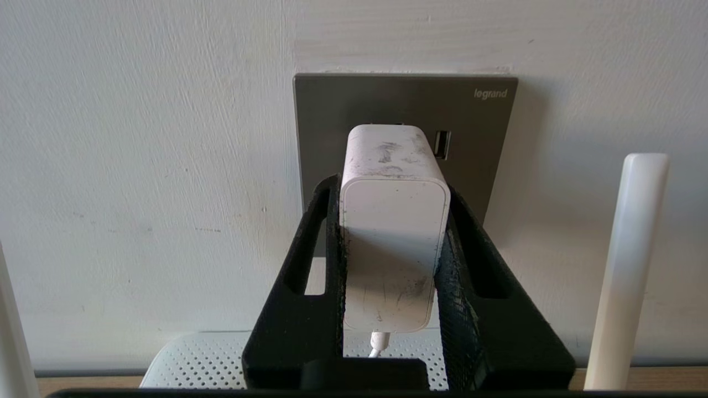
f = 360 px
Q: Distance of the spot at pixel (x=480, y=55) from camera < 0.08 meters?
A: no
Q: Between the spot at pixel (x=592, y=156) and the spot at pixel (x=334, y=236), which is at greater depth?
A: spot at pixel (x=592, y=156)
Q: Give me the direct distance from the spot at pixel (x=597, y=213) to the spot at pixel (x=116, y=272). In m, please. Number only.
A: 0.271
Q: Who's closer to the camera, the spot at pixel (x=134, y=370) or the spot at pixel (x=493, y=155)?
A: spot at pixel (x=493, y=155)
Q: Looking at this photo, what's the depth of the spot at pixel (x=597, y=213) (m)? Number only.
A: 0.196
